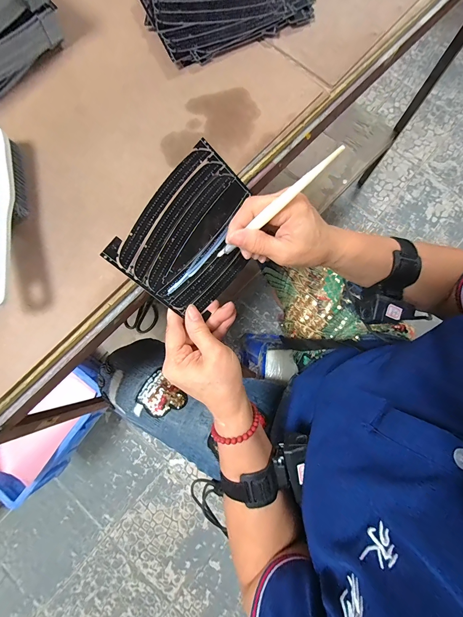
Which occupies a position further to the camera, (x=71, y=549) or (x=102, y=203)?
(x=71, y=549)

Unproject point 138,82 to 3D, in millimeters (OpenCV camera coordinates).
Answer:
(-111, -270, 334)

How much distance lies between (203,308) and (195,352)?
4.8 cm

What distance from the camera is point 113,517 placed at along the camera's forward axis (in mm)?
957

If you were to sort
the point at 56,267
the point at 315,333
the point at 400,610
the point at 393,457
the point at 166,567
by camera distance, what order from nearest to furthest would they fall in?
the point at 400,610
the point at 393,457
the point at 56,267
the point at 315,333
the point at 166,567

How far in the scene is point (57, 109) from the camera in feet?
1.075

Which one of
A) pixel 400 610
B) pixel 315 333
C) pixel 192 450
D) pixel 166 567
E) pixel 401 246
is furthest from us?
pixel 166 567

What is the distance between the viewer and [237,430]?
27.8 cm

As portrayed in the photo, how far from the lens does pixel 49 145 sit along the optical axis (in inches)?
12.34

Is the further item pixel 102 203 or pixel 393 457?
pixel 102 203

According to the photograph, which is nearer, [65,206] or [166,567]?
[65,206]

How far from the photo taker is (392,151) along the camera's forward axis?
1.125 metres

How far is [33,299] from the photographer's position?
28.2 cm

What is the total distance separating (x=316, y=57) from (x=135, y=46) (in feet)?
0.727

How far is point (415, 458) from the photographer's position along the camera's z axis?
0.620 feet

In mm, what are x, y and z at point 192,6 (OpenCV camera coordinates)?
(-47, -361, 336)

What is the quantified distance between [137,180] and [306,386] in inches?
12.83

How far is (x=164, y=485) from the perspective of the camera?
96.6 cm

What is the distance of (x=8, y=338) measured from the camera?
271mm

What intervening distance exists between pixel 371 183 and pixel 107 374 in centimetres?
116.4

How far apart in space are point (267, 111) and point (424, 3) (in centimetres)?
25.4

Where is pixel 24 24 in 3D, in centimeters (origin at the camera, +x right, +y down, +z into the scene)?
(-22.5, -30.9, 30.5)

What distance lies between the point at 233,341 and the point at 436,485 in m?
0.861
